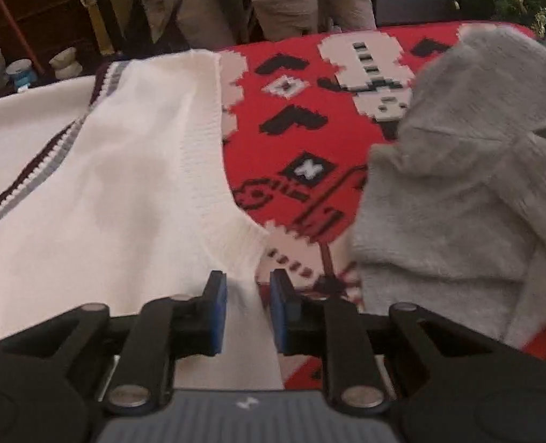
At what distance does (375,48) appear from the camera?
29.9 centimetres

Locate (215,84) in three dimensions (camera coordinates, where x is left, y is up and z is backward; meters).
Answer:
(0.040, 0.095, -0.264)

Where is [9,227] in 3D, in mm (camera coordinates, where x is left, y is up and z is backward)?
(166, -8, -214)

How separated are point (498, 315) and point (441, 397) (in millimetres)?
112

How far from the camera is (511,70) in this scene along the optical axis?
0.484 feet

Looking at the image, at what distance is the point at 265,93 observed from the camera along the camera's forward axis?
27.7 cm

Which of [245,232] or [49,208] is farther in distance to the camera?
[49,208]

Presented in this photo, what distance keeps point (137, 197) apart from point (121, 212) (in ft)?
0.042

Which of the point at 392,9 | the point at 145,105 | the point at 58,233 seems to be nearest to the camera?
the point at 58,233

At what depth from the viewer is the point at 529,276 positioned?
14.0cm

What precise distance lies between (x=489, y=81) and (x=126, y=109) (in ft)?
0.753

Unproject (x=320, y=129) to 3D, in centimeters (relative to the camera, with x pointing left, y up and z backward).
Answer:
(-3.0, 5.7, -24.4)

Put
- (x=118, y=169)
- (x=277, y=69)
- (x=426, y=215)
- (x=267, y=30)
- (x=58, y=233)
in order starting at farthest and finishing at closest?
(x=267, y=30) → (x=277, y=69) → (x=118, y=169) → (x=58, y=233) → (x=426, y=215)

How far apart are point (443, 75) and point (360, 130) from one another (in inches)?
2.88

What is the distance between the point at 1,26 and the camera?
1.258 m

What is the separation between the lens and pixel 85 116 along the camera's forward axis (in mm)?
265

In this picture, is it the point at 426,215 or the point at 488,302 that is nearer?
the point at 488,302

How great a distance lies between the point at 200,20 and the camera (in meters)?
0.887

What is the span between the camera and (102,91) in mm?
279

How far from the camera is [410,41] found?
300mm

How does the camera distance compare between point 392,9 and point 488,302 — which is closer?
point 488,302

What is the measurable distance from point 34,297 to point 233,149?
0.480ft
